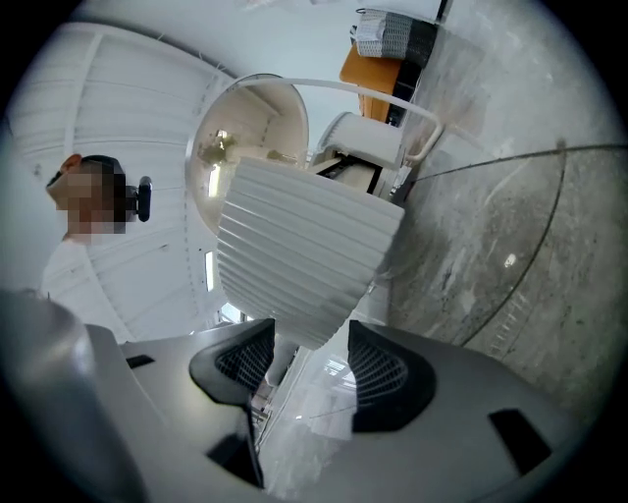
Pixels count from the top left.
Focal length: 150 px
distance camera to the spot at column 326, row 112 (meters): 2.37
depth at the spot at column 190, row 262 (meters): 2.75
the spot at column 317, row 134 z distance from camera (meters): 2.97
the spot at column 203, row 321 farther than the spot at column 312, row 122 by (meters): 0.98
